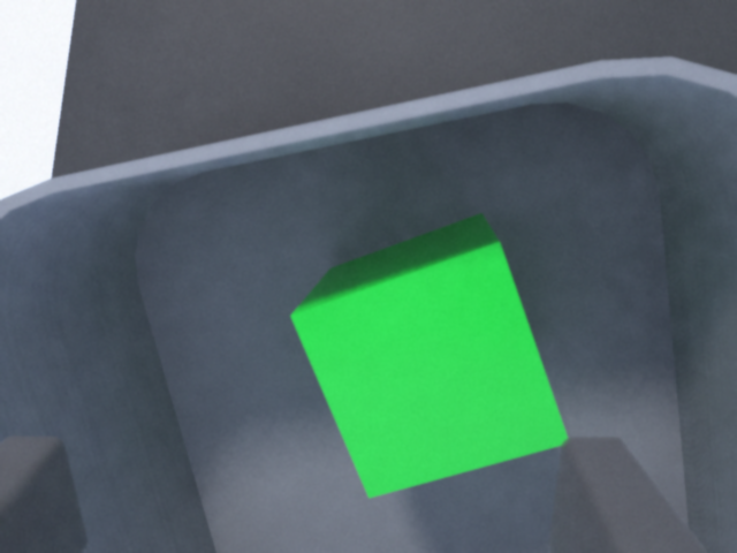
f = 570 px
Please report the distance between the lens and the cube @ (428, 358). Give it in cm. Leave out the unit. 13.9
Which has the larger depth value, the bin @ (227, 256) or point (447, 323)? bin @ (227, 256)
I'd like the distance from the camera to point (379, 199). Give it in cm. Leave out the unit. 18.5
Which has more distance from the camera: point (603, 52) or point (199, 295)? point (199, 295)
